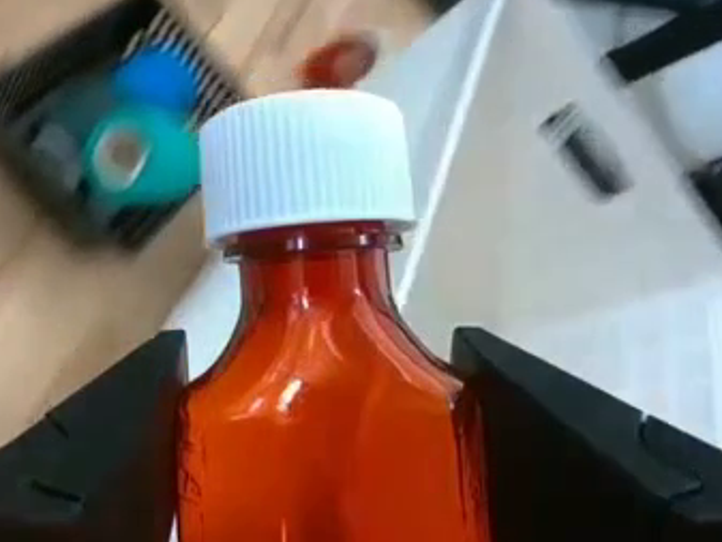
Between the point at (375, 251) and the point at (667, 198), the one that comes first in depth is the point at (375, 251).
Measured point to point, the point at (695, 416) and the point at (667, 198) are 145 millimetres apart.
The point at (31, 106) appears at a camera distance of 347 millimetres.
The distance between the lens and the point at (136, 148) is 337 millimetres.
The point at (699, 84) has a depth from the camera of 4216 millimetres.
